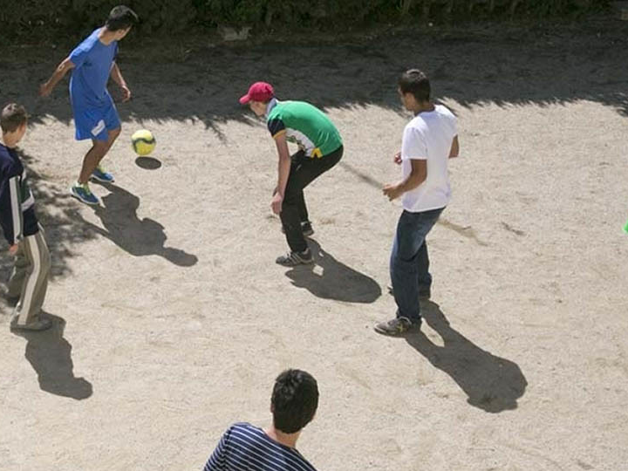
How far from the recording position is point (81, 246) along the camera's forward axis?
31.8 ft

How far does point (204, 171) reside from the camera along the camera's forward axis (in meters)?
11.1

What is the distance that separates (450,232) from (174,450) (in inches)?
150

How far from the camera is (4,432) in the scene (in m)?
7.38

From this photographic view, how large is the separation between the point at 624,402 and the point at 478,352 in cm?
107

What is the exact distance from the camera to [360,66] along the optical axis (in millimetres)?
13694

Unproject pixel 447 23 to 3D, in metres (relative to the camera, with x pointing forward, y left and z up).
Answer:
(15.13, -1.63, 2.60)

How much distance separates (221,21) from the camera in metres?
14.0

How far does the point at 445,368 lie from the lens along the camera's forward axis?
8.37 metres

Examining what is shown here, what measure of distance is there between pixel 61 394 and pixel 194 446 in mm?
1004

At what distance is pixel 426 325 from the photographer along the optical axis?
29.2ft

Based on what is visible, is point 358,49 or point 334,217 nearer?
point 334,217

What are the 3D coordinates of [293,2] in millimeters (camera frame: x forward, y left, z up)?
(14209, 235, 2682)

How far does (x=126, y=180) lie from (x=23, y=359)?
2.98 m

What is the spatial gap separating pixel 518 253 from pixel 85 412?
4.01 meters

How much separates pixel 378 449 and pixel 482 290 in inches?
91.6

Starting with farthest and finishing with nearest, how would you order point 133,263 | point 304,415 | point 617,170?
1. point 617,170
2. point 133,263
3. point 304,415

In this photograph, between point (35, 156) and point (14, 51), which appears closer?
point (35, 156)

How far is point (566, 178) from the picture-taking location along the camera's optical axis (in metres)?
11.5

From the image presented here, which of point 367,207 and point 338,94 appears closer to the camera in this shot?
point 367,207

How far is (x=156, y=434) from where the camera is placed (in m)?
7.47

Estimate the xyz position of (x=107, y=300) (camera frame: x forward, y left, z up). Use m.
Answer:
(8.93, 1.48, -0.47)

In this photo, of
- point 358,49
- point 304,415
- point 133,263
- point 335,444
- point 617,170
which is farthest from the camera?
point 358,49
